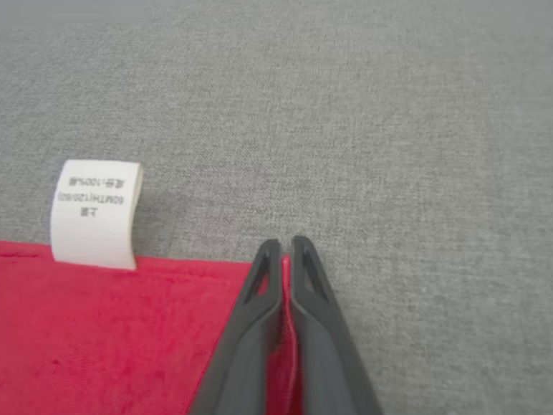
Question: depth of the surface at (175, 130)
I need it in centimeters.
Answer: 14.3 cm

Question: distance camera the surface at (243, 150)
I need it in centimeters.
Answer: 13.1 cm

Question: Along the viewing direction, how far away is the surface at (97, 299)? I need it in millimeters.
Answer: 103 mm

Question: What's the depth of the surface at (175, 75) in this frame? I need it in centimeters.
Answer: 16.6 cm

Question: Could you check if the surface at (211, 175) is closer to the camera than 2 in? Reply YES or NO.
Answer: NO

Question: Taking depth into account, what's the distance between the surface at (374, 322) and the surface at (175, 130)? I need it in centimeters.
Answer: 10.4 cm

